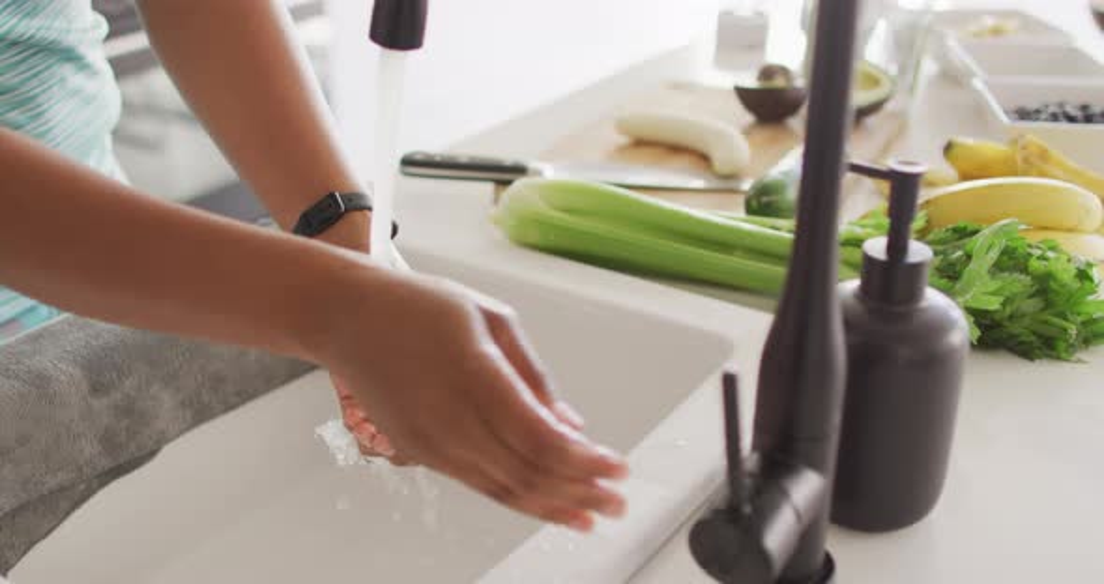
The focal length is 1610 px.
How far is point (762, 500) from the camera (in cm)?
67.4
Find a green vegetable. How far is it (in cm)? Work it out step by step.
Location: (644, 234)
Opposite edges: (502, 204), (850, 276)
Size in pixels = sqrt((850 - 502)^2 + (276 - 204)^2) = 355 px
Actual size: about 23.0 cm
Distance from the camera = focal length * actual size / size in pixels = 1610 * 23.0 / 355 = 104.3 cm
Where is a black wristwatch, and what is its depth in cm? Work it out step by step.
Location: (334, 214)
Opposite edges: (296, 221), (397, 223)
Size in pixels = sqrt((397 - 296)^2 + (223 - 221)^2) = 101 px
Actual size: about 5.9 cm
Distance from the camera = focal length * actual size / size in pixels = 1610 * 5.9 / 101 = 94.0 cm
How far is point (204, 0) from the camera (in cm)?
95.8
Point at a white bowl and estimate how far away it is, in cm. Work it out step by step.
Location: (975, 15)
Opposite edges: (932, 19), (1067, 34)
Size in pixels = sqrt((1067 - 932)^2 + (34 - 19)^2) = 136 px
Actual size: about 13.5 cm
Distance from the camera = focal length * actual size / size in pixels = 1610 * 13.5 / 136 = 159.8 cm
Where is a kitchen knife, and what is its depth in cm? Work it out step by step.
Location: (564, 171)
Opposite edges: (399, 163), (751, 182)
Size in pixels = sqrt((751 - 399)^2 + (182 - 163)^2) = 353 px
Actual size: about 25.7 cm
Distance from the camera = focal length * actual size / size in pixels = 1610 * 25.7 / 353 = 117.2 cm
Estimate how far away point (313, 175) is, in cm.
95.3
